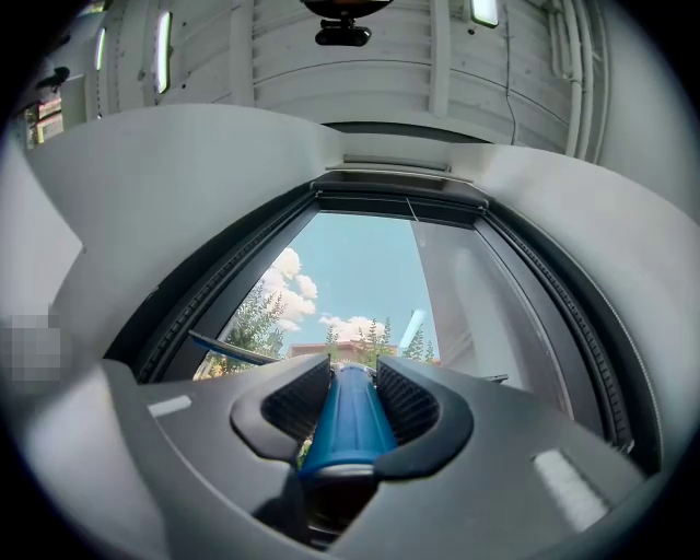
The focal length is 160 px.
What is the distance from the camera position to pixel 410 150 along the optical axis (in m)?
0.964

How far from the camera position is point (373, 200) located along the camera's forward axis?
22.13 inches

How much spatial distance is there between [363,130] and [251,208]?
4.058ft

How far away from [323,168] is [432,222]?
1.845 feet

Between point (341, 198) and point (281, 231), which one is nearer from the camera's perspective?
point (281, 231)

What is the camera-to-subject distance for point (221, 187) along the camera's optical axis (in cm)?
24.1

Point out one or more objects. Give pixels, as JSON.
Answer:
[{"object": "blade", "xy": [232, 351]}, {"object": "blue handle", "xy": [351, 421]}]

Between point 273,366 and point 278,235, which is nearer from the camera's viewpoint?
point 273,366

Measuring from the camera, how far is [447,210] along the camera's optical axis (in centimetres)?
54.2

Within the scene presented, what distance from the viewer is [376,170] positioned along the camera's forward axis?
2.266 feet

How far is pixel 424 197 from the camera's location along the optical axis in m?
0.528

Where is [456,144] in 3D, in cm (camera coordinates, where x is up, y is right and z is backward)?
(85.8, 66.4, -80.1)

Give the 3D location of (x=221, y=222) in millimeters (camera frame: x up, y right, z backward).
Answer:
(104, -255, -258)

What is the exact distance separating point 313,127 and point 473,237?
30.24 inches

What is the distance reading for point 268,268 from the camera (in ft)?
1.197

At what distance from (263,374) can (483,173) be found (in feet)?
3.174

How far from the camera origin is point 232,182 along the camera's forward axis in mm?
263

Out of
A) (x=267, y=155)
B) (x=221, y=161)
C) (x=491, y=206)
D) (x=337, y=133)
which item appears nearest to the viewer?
(x=221, y=161)
